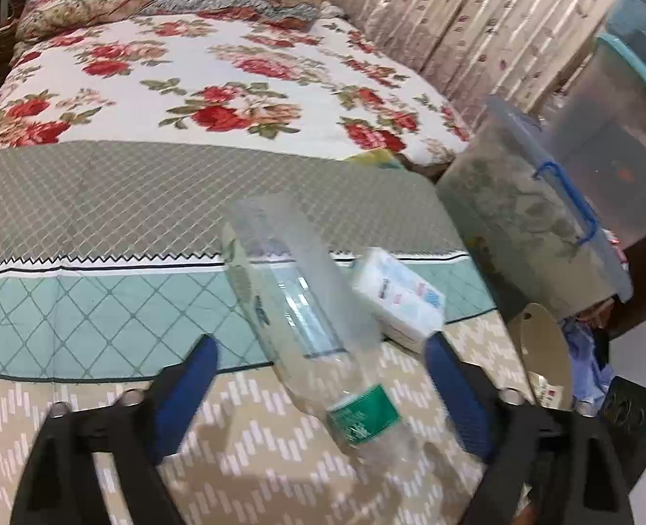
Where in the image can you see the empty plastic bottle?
(312, 323)

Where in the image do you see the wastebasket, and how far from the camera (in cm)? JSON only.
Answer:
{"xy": [542, 347], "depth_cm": 45.7}

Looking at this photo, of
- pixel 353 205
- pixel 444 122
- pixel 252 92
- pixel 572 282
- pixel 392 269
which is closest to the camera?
pixel 392 269

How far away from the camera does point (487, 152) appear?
46.7 centimetres

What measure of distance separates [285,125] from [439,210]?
0.308 metres

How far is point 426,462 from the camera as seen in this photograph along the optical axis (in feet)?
0.643

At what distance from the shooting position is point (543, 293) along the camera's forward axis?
18.03 inches

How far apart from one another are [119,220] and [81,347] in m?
0.112

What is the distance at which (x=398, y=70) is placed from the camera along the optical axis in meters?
0.985

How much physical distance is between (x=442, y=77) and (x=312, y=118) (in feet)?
2.806

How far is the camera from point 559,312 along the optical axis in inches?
17.66

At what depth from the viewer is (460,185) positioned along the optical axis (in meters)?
0.535

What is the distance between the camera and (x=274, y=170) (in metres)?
0.322

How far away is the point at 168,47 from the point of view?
54.2 centimetres

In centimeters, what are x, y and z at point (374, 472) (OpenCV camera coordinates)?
(3.9, 15.7, 17.7)

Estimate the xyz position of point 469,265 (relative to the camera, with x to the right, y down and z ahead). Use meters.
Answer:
(0.203, 0.004, 0.371)

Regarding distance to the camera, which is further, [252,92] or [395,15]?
[395,15]

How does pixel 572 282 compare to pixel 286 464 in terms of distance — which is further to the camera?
pixel 572 282

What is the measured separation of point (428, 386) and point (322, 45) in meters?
1.214

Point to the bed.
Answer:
(108, 493)
